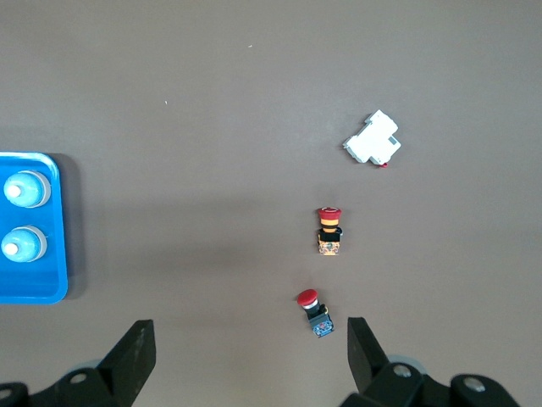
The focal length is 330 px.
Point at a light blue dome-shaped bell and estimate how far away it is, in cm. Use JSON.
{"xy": [27, 188], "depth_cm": 53.2}
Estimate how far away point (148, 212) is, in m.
0.572
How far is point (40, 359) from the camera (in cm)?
61.5
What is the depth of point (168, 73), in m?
0.541
